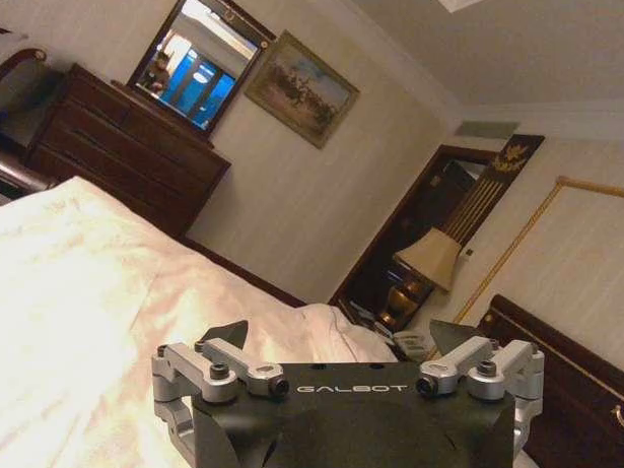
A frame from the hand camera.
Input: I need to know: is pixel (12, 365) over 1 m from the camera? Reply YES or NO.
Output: NO
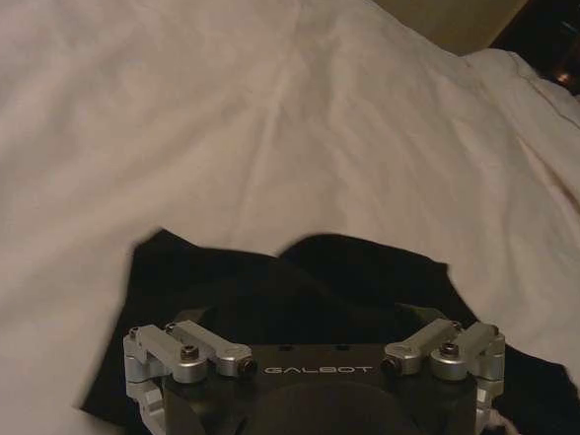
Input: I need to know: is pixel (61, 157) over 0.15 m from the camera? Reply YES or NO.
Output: YES
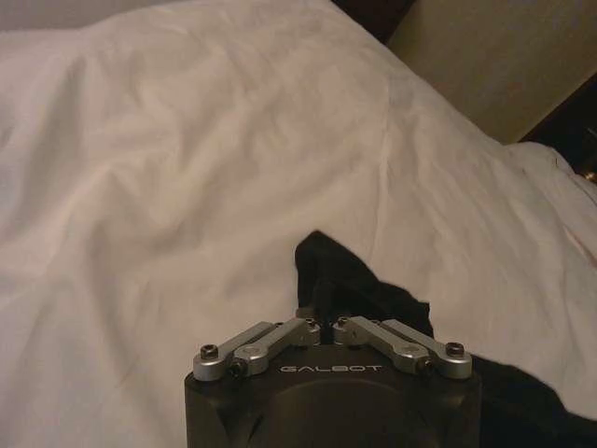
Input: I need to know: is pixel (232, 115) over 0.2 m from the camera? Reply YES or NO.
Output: YES
